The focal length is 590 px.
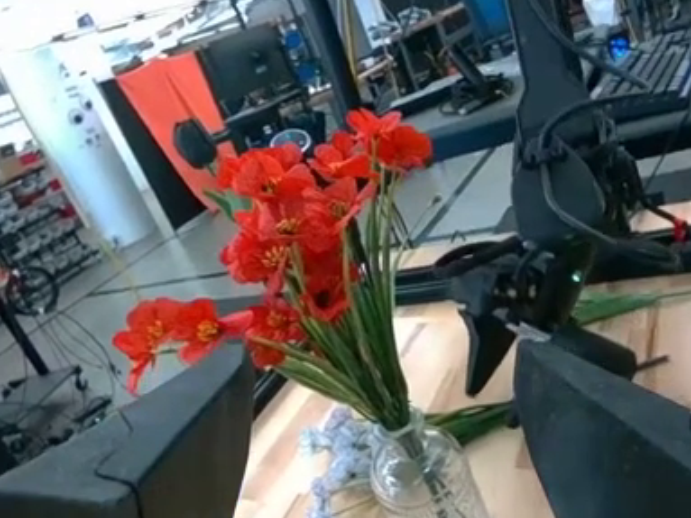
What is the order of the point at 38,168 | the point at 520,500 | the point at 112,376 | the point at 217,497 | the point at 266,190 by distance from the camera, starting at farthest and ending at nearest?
the point at 38,168
the point at 112,376
the point at 520,500
the point at 266,190
the point at 217,497

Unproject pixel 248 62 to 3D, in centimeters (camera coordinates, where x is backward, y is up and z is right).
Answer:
(-420.8, 142.1, -70.9)

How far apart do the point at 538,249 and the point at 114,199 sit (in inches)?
234.68

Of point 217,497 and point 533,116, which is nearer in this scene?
point 217,497

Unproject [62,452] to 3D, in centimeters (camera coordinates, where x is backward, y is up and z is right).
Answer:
(-6.4, -2.1, -3.1)

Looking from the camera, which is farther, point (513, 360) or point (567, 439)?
point (513, 360)

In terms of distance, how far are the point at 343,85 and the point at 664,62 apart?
0.56 meters

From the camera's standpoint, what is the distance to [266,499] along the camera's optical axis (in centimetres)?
54.2

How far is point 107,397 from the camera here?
3.06 m

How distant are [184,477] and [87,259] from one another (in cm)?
600.1

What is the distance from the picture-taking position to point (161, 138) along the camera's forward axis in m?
5.65

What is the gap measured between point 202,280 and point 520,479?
12.963ft

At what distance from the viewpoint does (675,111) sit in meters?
0.85

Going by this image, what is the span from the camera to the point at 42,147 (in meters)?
5.39

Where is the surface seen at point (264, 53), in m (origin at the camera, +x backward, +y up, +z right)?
(-4.210, 1.485, -0.591)

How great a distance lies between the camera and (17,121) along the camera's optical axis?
17.559 feet

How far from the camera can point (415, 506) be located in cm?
35.8

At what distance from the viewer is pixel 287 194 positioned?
0.24m

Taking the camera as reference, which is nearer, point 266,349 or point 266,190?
point 266,190

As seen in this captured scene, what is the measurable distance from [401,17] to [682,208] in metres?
5.26

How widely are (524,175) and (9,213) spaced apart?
5.67 meters

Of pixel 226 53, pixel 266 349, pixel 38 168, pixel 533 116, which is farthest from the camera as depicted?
pixel 38 168

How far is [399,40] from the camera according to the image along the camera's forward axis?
5273 millimetres
